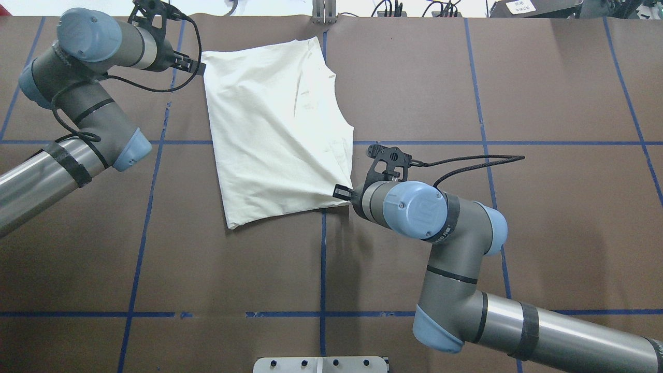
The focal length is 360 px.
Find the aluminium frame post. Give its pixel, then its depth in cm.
(323, 11), 99.0 cm
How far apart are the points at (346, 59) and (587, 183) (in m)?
0.673
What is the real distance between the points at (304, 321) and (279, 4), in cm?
99.5
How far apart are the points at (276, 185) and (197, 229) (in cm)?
20.4
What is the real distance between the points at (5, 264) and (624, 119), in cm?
150.7
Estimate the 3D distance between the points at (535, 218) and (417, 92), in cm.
42.0
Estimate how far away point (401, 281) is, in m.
0.786
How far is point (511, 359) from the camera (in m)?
0.731
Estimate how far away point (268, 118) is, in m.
0.900
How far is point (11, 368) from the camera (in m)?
0.710
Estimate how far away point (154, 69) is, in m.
0.710
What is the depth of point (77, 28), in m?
0.533
